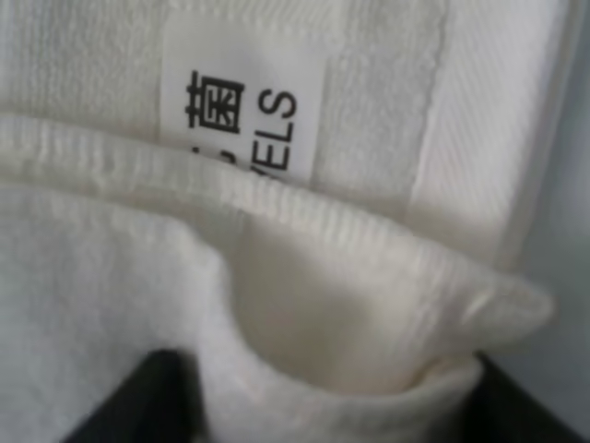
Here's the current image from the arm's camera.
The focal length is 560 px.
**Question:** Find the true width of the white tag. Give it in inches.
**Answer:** About 1.2 inches

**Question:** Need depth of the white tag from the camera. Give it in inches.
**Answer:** About 4.1 inches

